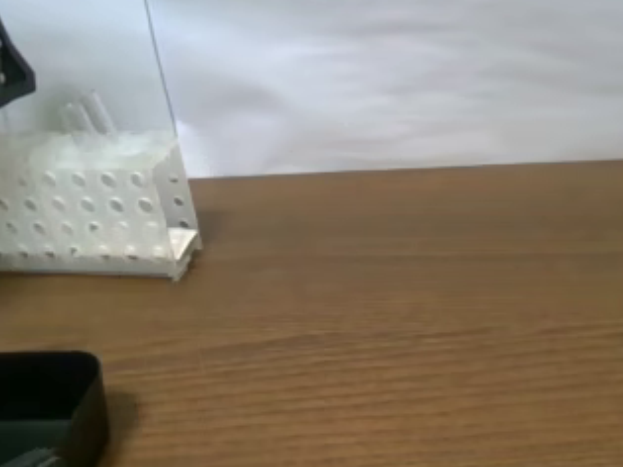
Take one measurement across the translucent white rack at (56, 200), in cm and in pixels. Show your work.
True size ≈ 10.1 cm
Opposite edges: (59, 133), (59, 272)
Apparent size = 272 - 133 = 139 px
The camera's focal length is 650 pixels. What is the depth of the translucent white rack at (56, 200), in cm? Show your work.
Distance from the camera = focal length * true size / apparent size = 650 * 10.1 / 139 = 47.2 cm
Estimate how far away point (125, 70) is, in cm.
58.2
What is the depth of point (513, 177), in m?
0.596
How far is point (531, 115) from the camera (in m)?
0.604
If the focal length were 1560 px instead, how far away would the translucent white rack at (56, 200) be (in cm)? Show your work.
Distance from the camera = focal length * true size / apparent size = 1560 * 10.1 / 139 = 113.4 cm
